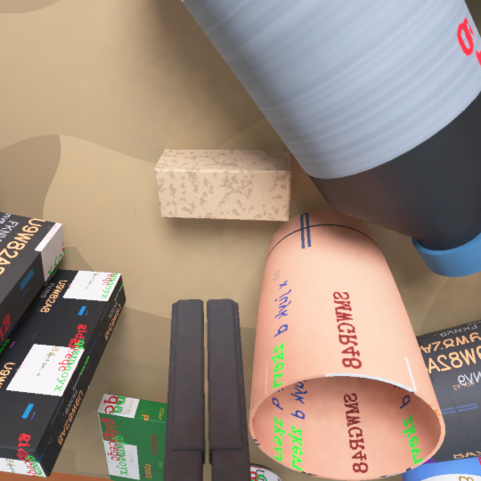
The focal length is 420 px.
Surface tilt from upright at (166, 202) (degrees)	90
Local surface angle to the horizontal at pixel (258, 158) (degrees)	90
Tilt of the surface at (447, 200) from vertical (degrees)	60
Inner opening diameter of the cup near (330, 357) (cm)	6.0
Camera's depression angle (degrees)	54
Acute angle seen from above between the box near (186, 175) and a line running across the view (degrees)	1
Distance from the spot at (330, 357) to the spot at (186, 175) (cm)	9.4
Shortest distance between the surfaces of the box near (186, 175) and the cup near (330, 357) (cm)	1.0
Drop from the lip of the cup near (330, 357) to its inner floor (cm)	9.6
